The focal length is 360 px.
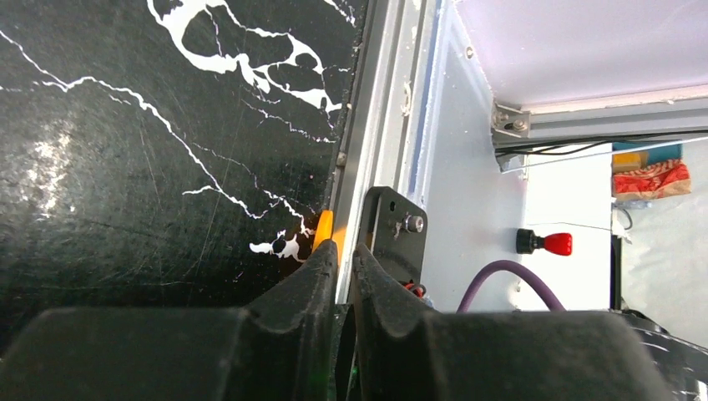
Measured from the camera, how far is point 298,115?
0.496 ft

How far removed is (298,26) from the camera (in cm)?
15.0

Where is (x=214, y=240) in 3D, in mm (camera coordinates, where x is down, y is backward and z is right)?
(12, -119, -44)

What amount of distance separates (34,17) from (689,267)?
249.9 cm

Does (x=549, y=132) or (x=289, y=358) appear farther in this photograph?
(x=549, y=132)

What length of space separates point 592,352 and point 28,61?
0.370ft

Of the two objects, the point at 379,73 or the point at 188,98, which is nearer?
the point at 188,98

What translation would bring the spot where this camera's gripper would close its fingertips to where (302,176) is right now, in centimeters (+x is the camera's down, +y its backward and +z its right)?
(-2.9, -0.4, -1.7)

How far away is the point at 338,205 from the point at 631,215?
233.3 cm

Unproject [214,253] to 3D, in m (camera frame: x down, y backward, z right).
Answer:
(0.016, -0.119, -0.044)

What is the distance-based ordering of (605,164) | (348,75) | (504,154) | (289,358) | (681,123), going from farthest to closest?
1. (605,164)
2. (504,154)
3. (681,123)
4. (348,75)
5. (289,358)

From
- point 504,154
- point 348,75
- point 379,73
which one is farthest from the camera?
point 504,154

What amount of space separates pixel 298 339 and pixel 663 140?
0.475m

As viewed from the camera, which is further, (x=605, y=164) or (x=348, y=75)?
(x=605, y=164)

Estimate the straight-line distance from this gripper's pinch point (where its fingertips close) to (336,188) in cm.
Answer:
4.4

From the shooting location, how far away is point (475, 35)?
33.1 cm

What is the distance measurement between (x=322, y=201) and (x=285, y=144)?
0.031 metres

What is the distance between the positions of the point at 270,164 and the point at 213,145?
0.025 m

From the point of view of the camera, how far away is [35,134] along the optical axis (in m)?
0.080

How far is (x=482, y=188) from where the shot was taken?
0.395 metres

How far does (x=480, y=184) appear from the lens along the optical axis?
15.33 inches

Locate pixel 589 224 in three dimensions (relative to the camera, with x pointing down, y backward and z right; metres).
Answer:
(0.105, -1.839, 1.246)

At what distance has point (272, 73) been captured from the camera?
0.139 meters

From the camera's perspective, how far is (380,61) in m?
0.212

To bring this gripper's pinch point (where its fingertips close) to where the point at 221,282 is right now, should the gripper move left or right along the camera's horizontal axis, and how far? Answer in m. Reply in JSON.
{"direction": "left", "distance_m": 0.040}

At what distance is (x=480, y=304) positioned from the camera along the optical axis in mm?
409

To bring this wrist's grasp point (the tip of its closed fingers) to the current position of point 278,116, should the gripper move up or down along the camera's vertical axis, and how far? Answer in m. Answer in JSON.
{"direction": "up", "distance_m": 0.052}
